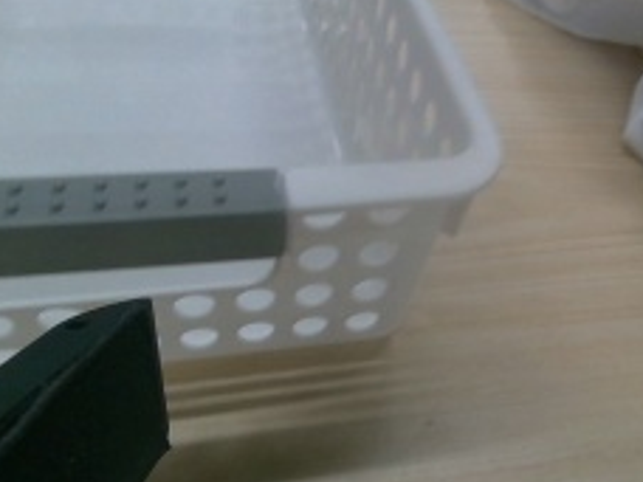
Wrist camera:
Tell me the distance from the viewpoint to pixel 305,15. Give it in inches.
Pixel 305,15 sits about 11.7 inches away.
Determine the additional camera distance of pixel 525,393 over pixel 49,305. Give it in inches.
1.4 inches, approximately.
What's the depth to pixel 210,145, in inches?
9.1 inches.
